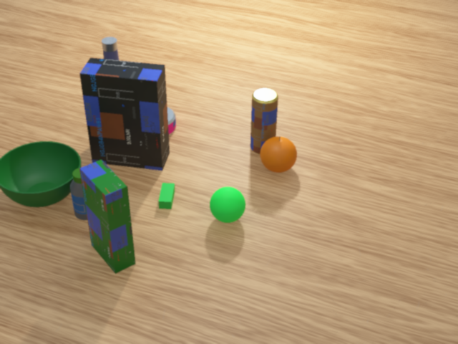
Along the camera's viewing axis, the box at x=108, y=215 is 3.7 feet out.
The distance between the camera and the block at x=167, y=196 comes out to 4.4 feet.
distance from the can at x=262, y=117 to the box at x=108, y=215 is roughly 1.4 feet
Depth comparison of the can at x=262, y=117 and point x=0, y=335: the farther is the can at x=262, y=117.
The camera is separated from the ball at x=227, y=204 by 4.2 feet.
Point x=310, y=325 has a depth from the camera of 3.7 feet.
